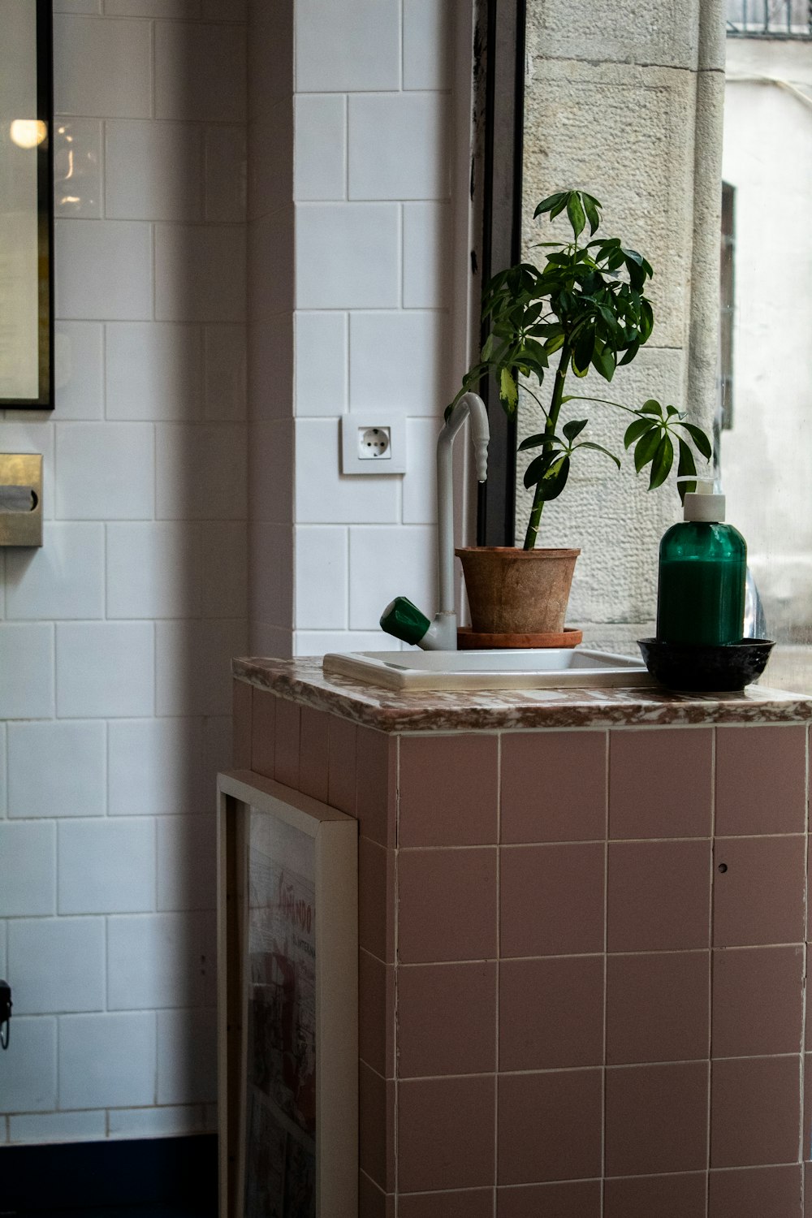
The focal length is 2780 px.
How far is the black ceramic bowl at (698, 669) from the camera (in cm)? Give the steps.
Opposite edges: (638, 644), (774, 644)
Physical size ~ 16.0 cm
Size in pixels = 774 - 638 = 136 px
Depth = focal length * physical size / size in pixels = 2780 * 16.0 / 136 = 327.1 cm
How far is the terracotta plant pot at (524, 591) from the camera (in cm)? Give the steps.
Opposite edges: (455, 553), (578, 553)
Physical size ~ 15.6 cm
Size in pixels = 578 - 455 = 123 px
Depth = focal length * physical size / size in pixels = 2780 * 15.6 / 123 = 352.6 cm
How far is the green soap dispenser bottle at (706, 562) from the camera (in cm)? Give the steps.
Opposite edges: (705, 480), (699, 645)
Physical size ~ 19.4 cm
Size in pixels = sqrt((705 - 699)**2 + (645 - 480)**2) = 165 px
Depth = focal length * physical size / size in pixels = 2780 * 19.4 / 165 = 326.9 cm
